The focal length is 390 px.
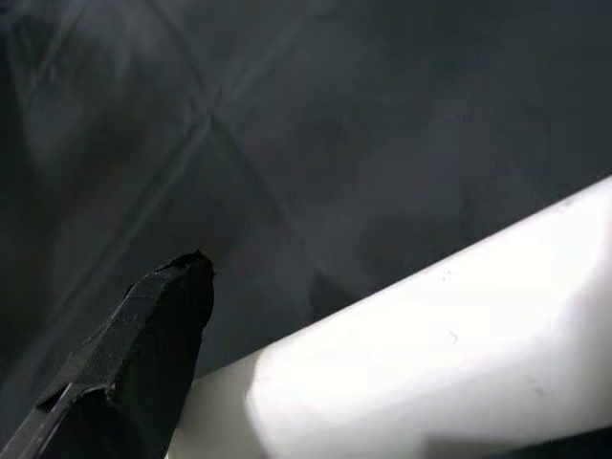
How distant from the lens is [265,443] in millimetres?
78

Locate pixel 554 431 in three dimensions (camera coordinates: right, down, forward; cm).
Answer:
(4.1, 3.4, 6.5)

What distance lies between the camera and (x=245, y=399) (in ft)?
0.266

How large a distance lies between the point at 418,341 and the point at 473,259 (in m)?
0.018

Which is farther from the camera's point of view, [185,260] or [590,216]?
[185,260]

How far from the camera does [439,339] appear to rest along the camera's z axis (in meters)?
0.071

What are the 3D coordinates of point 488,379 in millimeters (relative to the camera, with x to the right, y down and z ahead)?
(31, 26, 67)

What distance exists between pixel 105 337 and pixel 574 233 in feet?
0.269

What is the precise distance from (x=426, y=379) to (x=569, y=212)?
0.038m

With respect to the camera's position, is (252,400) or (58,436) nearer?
(58,436)

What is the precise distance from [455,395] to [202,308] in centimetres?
5.8

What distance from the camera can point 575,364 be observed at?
0.066 metres

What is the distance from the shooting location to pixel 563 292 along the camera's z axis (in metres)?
0.069

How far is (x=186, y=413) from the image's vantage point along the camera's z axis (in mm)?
87

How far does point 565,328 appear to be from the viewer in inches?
2.71

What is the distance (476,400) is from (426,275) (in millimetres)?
23

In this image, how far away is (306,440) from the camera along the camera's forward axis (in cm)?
7.5

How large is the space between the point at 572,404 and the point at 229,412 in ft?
0.211

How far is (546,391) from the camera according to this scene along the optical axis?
63 millimetres

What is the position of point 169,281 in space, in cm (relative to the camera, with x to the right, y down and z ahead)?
(-2.8, 1.1, 8.0)
